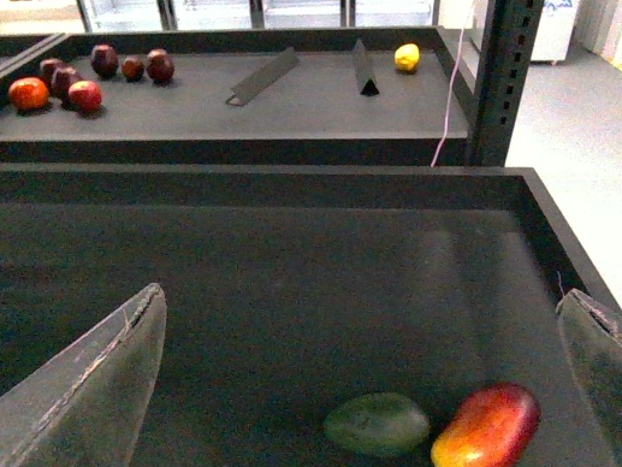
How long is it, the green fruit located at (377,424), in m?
Estimated 0.10 metres.

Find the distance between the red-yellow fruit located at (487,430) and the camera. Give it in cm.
Close to 43 centimetres.

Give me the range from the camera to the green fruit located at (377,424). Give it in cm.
I'd estimate 44 centimetres.

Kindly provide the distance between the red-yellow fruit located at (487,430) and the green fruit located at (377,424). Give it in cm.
approx 10 centimetres

